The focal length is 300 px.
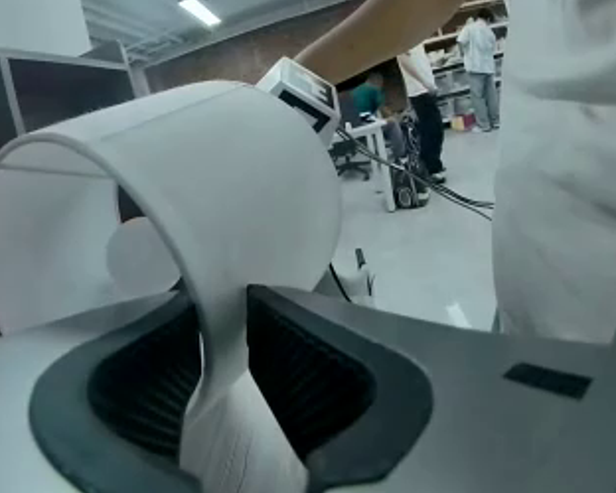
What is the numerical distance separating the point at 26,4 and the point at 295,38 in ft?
16.469

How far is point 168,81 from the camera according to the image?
4.203m

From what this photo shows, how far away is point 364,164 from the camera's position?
386.8 cm

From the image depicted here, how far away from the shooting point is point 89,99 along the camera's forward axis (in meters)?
0.397

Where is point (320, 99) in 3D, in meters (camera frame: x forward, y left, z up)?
(0.259, -0.017, 0.134)

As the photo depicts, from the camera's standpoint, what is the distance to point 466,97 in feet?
15.543

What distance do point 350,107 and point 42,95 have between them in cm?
238.9

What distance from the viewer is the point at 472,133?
4269mm

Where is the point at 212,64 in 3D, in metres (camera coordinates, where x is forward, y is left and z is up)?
(4.186, 1.504, 3.045)

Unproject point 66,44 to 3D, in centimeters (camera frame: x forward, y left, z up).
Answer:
(35.2, 45.3, 37.0)

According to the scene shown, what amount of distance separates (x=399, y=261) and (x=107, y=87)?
2094 mm

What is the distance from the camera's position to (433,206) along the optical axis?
2.752 m

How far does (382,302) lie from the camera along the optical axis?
1891 millimetres

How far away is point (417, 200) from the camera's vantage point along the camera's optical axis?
8.929 feet

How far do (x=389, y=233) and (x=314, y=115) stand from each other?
2.371 meters

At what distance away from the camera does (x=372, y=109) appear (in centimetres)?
255.1

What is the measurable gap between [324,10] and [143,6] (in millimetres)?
3044

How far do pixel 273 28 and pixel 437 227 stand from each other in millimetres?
4075
